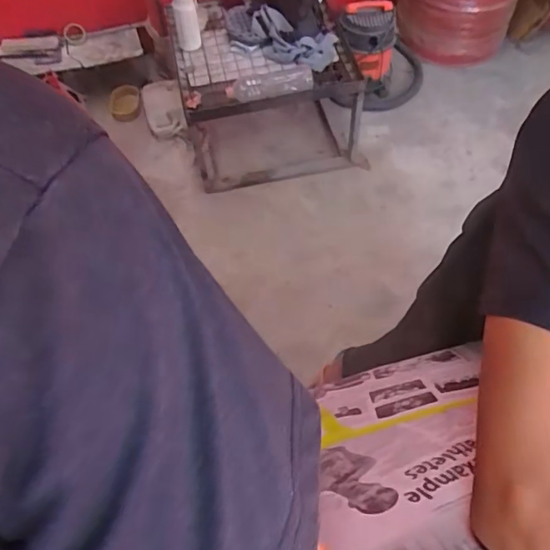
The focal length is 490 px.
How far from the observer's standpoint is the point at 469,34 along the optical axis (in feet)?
6.984

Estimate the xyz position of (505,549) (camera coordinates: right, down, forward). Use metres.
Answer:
(0.136, 0.161, 0.292)

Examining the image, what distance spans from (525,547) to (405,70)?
2251mm

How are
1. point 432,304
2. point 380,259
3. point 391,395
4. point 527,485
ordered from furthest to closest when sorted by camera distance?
point 380,259, point 432,304, point 391,395, point 527,485

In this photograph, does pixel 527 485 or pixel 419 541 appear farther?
pixel 419 541

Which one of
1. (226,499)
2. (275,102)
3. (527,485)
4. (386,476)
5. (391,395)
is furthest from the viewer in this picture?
(275,102)

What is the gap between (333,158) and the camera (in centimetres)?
197.4

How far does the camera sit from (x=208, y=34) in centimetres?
168.0

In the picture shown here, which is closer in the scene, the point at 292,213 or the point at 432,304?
the point at 432,304

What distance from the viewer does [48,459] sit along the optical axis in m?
0.137

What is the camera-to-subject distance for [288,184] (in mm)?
1960

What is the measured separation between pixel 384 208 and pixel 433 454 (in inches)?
60.67

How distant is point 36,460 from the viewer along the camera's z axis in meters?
0.137

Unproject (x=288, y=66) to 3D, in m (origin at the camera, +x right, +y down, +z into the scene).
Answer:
(0.047, -0.722, 1.659)

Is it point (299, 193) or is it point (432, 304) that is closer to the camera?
point (432, 304)

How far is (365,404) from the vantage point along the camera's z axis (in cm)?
58.8

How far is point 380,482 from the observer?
39.7cm

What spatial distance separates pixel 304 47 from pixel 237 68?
0.236 m

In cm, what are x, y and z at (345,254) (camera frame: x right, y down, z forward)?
(25.6, -7.4, 174.7)

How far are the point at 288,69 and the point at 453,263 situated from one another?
103.3 cm

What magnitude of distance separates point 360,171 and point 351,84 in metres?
0.395

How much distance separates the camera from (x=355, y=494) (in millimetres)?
392

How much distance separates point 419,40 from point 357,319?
144.0 cm
